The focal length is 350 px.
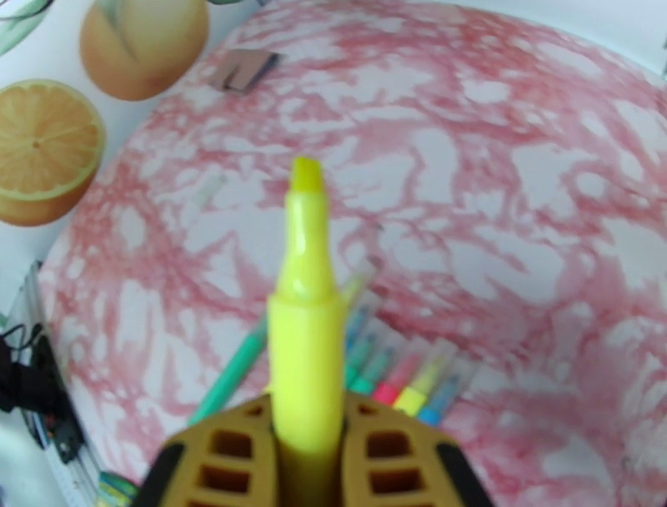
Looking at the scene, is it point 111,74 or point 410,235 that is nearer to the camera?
point 410,235

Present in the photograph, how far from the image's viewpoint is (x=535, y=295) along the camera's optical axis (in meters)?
0.190

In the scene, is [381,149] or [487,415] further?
[381,149]

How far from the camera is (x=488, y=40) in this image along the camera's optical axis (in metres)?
0.306

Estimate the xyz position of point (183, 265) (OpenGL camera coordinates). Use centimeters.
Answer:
(-12.8, -2.4, -31.8)

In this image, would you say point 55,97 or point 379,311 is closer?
point 379,311

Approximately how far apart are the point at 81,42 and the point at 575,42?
2.422ft

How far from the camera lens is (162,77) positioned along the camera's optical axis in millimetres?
561

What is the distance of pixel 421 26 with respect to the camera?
14.02 inches

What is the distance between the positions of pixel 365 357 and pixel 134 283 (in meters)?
0.262

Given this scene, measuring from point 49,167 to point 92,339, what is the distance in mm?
362

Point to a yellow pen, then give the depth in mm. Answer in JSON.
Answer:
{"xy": [307, 333], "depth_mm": 63}

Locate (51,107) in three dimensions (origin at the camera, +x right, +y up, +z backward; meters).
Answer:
(-0.462, 0.232, -0.430)

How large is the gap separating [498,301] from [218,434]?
193mm

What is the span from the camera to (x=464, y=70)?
0.297 m

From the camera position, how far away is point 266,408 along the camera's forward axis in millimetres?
78

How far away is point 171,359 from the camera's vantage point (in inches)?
10.80

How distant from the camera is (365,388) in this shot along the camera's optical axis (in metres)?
0.197
